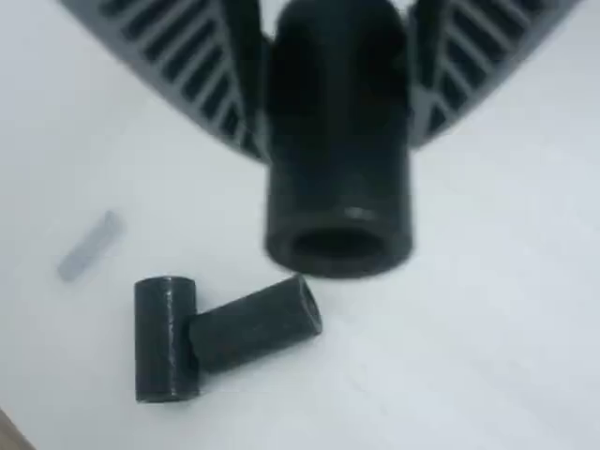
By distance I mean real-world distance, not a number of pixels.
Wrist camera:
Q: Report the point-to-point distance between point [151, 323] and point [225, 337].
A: Around 4.3 cm.
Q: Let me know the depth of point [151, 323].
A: Around 24.0 cm.
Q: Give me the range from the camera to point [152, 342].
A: Around 23.9 cm.
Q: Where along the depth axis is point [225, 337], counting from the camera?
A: Around 23.7 cm.
